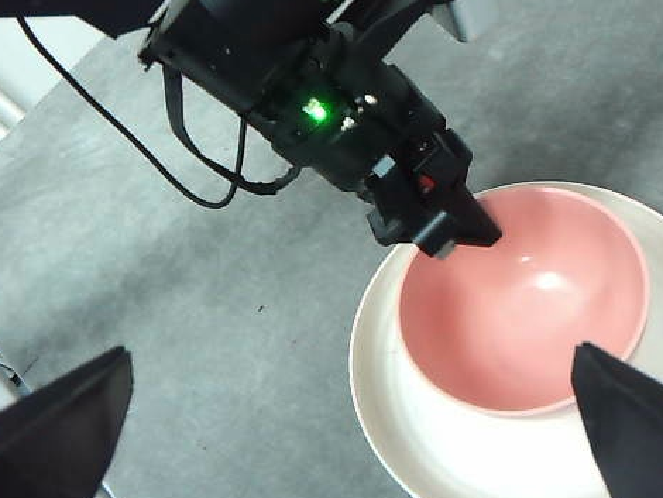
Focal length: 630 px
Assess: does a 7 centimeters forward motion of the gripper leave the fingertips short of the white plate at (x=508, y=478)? yes
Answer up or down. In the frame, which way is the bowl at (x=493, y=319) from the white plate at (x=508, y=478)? up
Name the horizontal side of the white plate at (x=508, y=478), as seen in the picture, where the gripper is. left
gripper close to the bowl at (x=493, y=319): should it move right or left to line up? right
